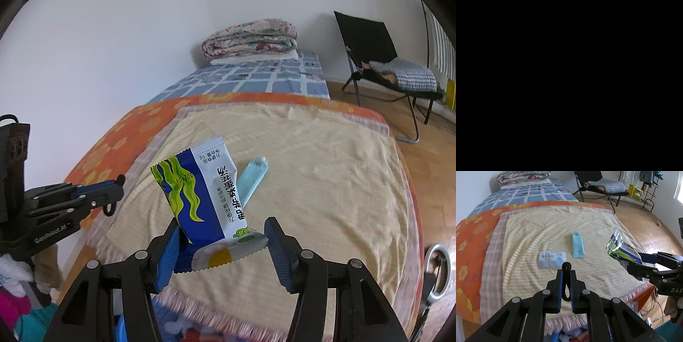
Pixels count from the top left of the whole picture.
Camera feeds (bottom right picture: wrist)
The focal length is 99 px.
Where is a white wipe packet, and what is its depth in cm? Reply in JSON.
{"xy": [553, 259], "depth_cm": 26.6}
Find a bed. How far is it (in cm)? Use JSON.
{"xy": [597, 281], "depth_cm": 24.4}
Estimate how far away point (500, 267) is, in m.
0.232
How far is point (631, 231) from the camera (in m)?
1.032
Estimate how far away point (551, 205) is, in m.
0.539
